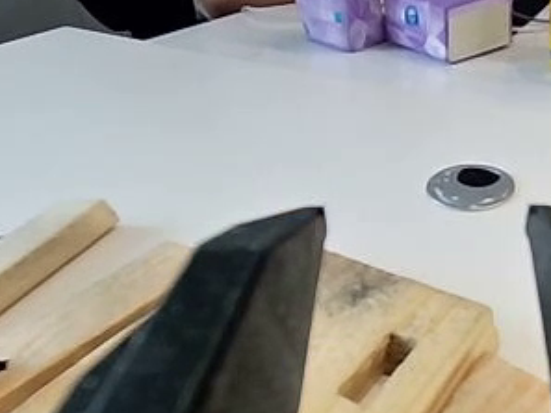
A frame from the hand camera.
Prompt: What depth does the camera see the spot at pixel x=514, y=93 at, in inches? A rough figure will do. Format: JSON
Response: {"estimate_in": 19}

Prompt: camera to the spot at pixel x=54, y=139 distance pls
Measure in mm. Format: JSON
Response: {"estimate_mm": 548}

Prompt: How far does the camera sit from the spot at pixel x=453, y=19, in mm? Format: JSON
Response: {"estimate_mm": 547}

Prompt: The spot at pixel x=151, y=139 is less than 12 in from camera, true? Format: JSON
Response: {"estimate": false}

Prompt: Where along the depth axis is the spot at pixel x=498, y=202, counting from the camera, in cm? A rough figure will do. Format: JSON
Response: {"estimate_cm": 33}

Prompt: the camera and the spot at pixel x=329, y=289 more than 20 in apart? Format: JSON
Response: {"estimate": false}

